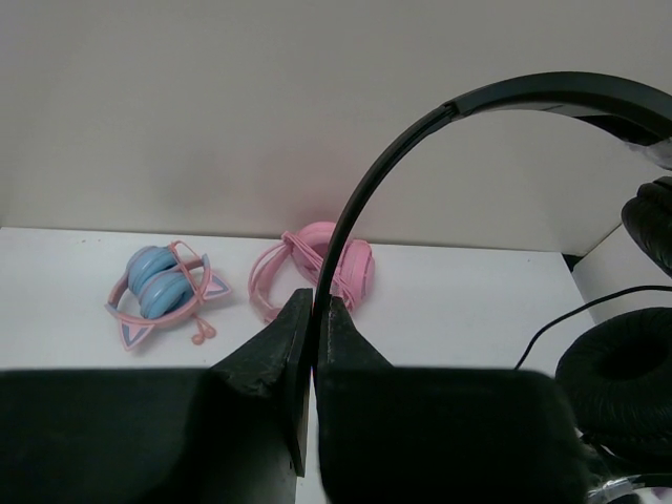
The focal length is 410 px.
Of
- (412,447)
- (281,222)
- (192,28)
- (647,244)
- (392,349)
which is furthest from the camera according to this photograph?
(281,222)

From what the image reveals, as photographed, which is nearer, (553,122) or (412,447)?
(412,447)

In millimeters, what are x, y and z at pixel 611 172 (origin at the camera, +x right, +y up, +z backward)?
(471, 142, -698)

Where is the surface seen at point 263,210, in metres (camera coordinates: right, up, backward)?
(-0.127, 0.078, -0.716)

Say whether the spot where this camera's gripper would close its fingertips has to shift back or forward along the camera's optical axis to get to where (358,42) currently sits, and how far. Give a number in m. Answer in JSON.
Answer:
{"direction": "forward", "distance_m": 0.327}

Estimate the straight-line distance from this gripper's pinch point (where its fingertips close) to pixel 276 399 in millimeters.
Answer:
87

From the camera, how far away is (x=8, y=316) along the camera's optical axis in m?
0.609

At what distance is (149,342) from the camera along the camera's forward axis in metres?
0.628

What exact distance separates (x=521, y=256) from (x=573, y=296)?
131 mm

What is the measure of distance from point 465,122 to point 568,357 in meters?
0.485

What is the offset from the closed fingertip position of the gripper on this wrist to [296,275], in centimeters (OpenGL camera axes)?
(-6.5, -1.9, -59.8)

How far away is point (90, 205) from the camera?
2.197ft

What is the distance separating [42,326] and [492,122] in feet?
2.392

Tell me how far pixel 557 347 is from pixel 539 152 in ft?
1.208

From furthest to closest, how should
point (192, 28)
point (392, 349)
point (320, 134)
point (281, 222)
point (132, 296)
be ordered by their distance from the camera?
point (281, 222) > point (392, 349) > point (132, 296) > point (320, 134) > point (192, 28)

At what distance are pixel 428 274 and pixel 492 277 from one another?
0.139 m

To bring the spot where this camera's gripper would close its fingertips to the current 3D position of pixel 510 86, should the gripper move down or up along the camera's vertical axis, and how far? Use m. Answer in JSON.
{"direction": "up", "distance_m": 0.062}

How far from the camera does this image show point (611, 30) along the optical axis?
0.486 metres

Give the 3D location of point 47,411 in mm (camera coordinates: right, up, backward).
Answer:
(-23, -12, -32)

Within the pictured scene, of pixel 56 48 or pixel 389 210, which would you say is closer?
pixel 56 48

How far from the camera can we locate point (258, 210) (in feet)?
2.346

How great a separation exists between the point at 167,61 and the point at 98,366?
43.2 cm

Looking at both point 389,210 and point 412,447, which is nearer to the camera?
point 412,447

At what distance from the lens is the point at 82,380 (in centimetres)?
3.4

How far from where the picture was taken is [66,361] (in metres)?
0.589

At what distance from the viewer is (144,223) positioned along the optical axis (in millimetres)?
719

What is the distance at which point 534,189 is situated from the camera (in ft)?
2.375
